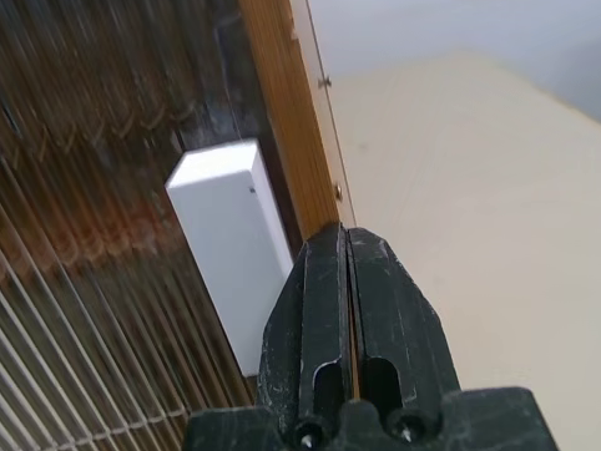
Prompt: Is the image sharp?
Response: No, it's somewhat soft and blurry.

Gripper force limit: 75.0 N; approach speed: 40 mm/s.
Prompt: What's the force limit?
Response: 75.0 N

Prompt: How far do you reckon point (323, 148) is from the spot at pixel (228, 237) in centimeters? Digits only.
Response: 2.8

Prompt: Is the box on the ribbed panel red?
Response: No, the box on the ribbed panel is white.

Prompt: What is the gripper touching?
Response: Its closed black fingers appear to be at or near the wooden edge strip, with no clear object held between them.

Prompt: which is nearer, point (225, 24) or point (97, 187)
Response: point (225, 24)

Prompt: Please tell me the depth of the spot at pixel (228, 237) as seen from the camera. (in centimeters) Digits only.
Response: 10.4

